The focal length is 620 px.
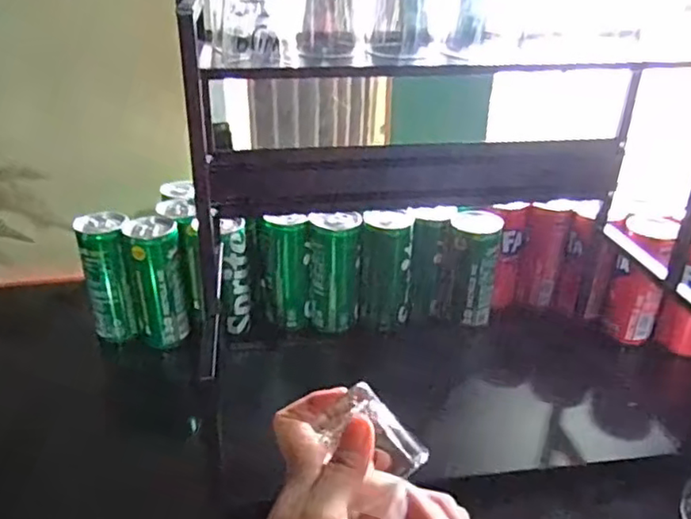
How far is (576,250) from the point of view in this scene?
712mm

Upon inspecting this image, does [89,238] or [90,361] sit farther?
[90,361]

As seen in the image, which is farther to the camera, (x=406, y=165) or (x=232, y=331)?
(x=232, y=331)

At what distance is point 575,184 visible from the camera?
61.6 cm

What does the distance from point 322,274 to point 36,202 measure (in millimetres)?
427

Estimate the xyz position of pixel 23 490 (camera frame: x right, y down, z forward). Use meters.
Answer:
(-0.376, 0.269, 0.728)

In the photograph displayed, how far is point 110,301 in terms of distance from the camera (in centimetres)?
65.8

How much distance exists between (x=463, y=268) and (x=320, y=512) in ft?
1.33

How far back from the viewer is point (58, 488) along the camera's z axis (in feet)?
2.46

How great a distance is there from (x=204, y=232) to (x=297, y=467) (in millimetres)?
193

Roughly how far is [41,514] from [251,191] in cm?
48.3

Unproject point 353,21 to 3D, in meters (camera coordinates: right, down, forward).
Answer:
(0.006, -0.182, 0.478)

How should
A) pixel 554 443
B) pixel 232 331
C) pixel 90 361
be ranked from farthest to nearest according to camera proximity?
pixel 90 361 → pixel 232 331 → pixel 554 443

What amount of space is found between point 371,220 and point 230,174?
16.9 cm

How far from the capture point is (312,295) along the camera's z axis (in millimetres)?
691

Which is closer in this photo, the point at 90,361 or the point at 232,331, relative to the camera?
the point at 232,331

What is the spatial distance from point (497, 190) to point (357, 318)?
0.21 meters

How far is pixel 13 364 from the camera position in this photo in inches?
29.10

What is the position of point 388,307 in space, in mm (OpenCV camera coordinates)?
(48, 53, 689)

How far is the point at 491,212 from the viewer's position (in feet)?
2.21

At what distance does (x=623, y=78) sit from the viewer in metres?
0.58

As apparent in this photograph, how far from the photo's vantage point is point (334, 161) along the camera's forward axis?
56.2cm

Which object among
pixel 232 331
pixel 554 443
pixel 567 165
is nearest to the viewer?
pixel 554 443
